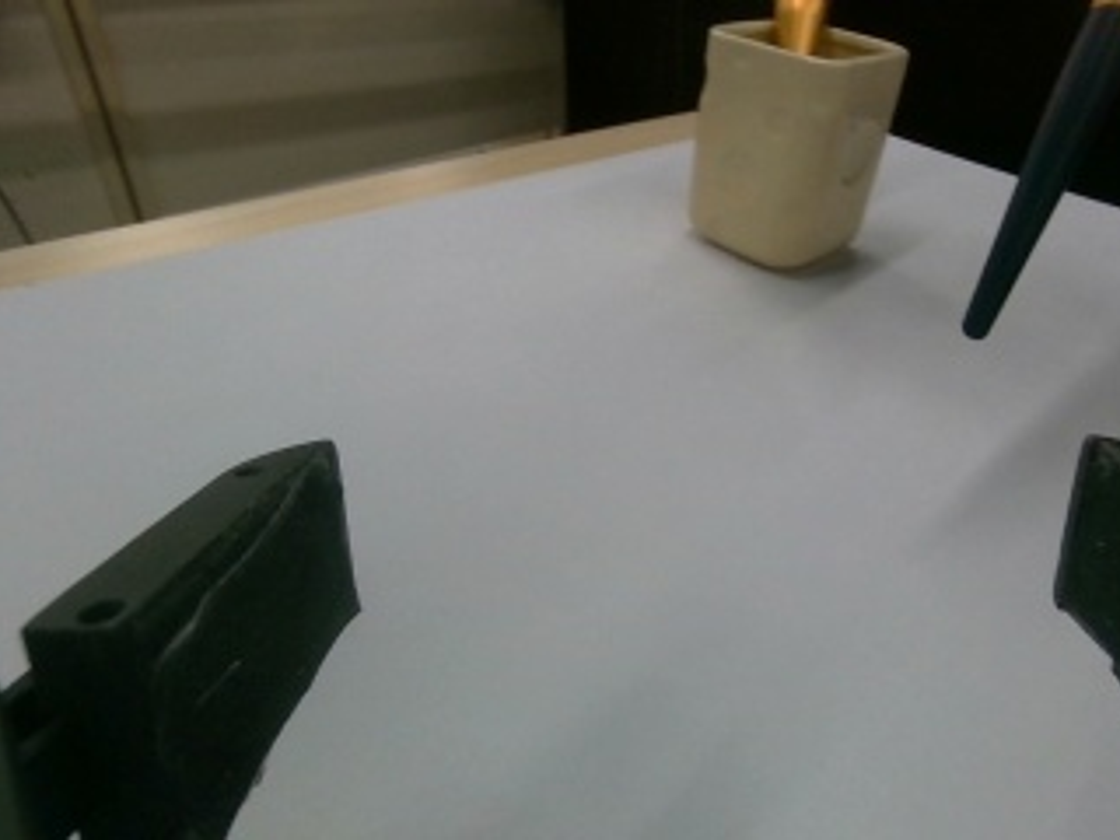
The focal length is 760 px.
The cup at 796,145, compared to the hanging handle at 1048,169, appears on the left side in the image.
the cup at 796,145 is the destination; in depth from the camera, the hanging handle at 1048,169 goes farther
